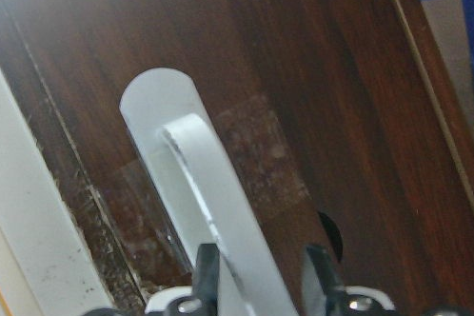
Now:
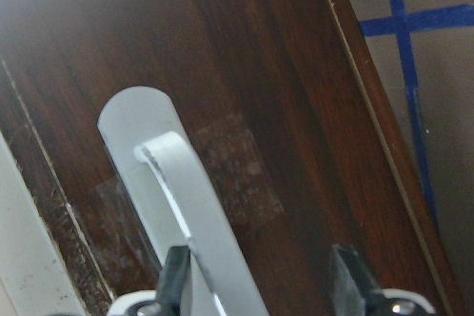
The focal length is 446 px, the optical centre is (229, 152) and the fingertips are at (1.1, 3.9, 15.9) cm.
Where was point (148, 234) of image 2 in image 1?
[171, 218]
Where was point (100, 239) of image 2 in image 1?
[124, 223]
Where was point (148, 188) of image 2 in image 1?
[170, 171]
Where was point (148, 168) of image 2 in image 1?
[169, 151]
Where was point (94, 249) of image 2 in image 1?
[120, 236]
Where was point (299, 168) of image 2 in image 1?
[347, 149]
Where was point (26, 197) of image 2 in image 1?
[47, 180]
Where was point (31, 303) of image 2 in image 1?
[55, 296]
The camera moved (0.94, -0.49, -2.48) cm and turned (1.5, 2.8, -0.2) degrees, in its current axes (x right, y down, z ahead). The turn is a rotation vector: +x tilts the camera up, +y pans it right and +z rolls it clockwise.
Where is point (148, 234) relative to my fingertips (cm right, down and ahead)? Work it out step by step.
Match in image 1: (171, 218)
Lens distortion: small
With the camera's turn undone = (171, 218) rotated by (-1.5, -2.8, 0.2) degrees = (148, 230)
Parallax in y = 230 − 234 = -4 px, too small to triangulate
Depth by eye ≈ 19.3 cm
Right of the camera = (x − centre x) × depth ÷ focal length = (148 − 229) × 19.3 ÷ 446 = -3.5 cm
Down from the camera = (y − centre y) × depth ÷ focal length = (234 − 152) × 19.3 ÷ 446 = 3.5 cm
From the fingertips = (right, down, depth) − fingertips = (-3.5, 3.5, 19.3) − (1.1, 3.9, 15.9) = (-4.6, -0.4, 3.4) cm
Would closing now pinch that exact spot? no
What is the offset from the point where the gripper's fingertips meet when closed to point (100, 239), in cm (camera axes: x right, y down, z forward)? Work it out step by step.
Match in image 1: (124, 223)
Lens distortion: small
With the camera's turn undone = (124, 223) rotated by (-1.5, -2.8, 0.2) degrees = (100, 236)
Parallax in y = 236 − 239 = -3 px, too small to triangulate
Depth by eye ≈ 20.1 cm
Right of the camera = (x − centre x) × depth ÷ focal length = (100 − 229) × 20.1 ÷ 446 = -5.8 cm
Down from the camera = (y − centre y) × depth ÷ focal length = (239 − 152) × 20.1 ÷ 446 = 3.9 cm
From the fingertips = (right, down, depth) − fingertips = (-5.8, 3.9, 20.1) − (1.1, 3.9, 15.9) = (-6.9, 0.0, 4.2) cm
Would closing now pinch that exact spot? no
